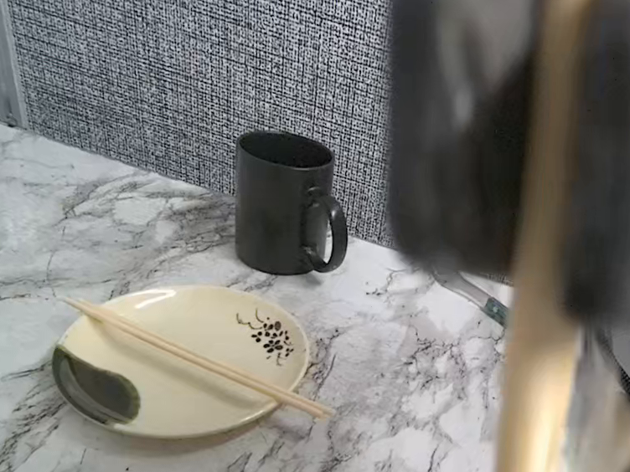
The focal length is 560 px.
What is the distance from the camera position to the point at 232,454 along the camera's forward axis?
0.345m

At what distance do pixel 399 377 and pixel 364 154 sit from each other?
0.976 feet

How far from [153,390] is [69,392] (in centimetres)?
4.2

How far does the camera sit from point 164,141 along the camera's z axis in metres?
0.752

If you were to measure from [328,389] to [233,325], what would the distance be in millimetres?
87

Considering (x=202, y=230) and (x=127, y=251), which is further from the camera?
(x=202, y=230)

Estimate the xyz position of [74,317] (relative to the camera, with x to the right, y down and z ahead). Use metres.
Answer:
(-0.153, 0.056, 0.442)

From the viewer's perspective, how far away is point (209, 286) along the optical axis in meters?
0.459

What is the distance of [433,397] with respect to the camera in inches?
15.47

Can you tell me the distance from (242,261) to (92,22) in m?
0.349

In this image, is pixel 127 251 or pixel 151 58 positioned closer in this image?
pixel 127 251

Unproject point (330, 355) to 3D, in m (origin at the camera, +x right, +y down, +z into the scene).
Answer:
(0.014, 0.084, 0.427)

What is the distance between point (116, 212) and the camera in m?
0.568

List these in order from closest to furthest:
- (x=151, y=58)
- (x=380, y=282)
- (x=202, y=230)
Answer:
(x=380, y=282)
(x=202, y=230)
(x=151, y=58)

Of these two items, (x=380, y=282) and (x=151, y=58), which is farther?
(x=151, y=58)

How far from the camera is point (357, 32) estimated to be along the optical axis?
0.608 metres

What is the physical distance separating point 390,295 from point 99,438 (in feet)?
0.801

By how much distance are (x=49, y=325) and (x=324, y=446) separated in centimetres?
20.1

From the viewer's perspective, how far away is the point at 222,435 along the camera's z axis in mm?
358

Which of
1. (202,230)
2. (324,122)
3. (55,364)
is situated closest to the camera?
(55,364)

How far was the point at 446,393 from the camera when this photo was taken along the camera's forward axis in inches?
15.69

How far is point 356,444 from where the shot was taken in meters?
0.354

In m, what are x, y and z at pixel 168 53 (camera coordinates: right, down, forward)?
(-0.141, -0.177, 0.708)
